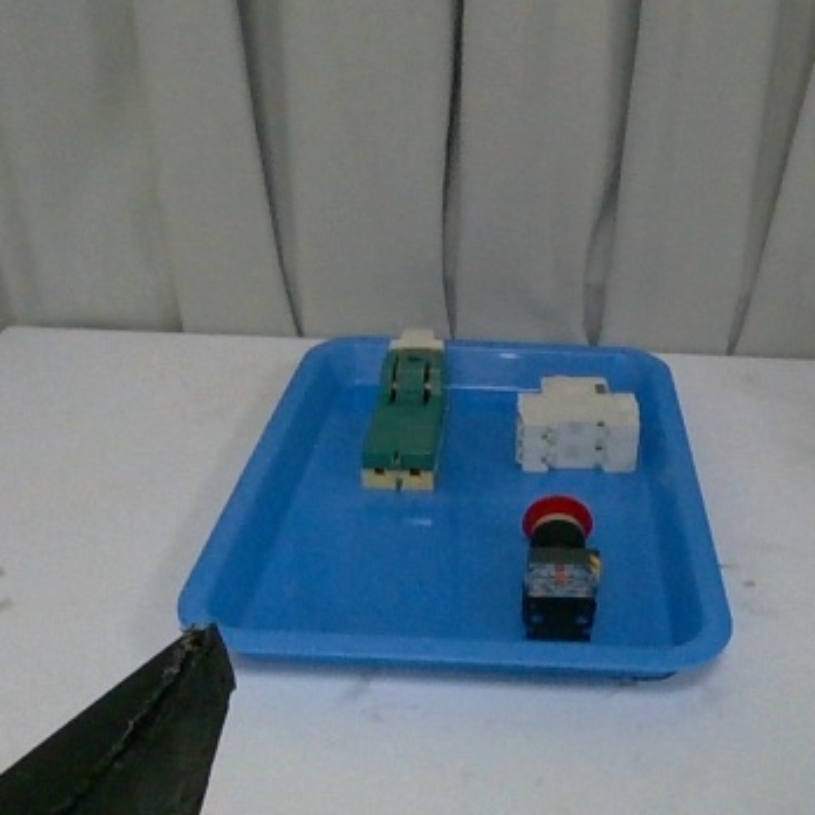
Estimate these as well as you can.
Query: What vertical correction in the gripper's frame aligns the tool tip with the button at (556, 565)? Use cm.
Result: 22.1 down
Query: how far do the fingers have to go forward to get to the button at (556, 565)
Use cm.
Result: 30.1
